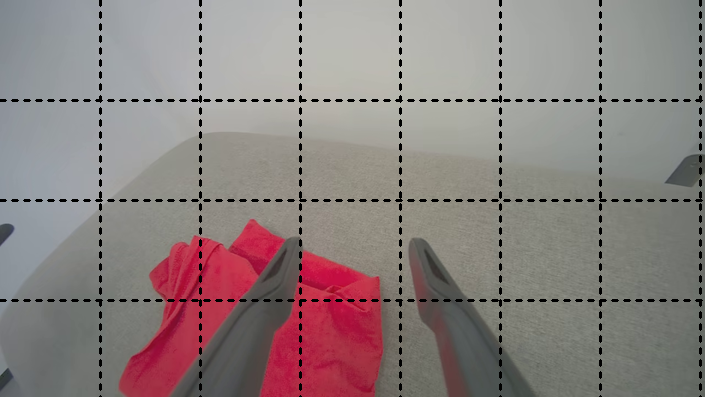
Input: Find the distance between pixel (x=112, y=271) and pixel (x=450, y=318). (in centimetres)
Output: Around 48.2 centimetres.
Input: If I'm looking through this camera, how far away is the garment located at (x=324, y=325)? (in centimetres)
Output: Around 21.0 centimetres.
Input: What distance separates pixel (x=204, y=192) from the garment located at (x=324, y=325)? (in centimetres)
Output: Around 33.9 centimetres.
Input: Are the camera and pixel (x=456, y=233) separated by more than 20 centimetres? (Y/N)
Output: Y.
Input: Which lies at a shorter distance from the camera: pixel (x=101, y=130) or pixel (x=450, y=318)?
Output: Pixel (x=450, y=318).
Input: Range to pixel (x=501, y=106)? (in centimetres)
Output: Around 48.0 centimetres.
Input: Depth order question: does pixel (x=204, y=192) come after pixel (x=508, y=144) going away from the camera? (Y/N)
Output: N.
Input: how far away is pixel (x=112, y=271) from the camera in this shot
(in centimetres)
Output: Around 37.5 centimetres.
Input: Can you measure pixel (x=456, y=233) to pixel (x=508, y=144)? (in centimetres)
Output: Around 33.4 centimetres.
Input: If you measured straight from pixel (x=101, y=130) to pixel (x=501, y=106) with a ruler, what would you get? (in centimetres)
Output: Around 106.6 centimetres.
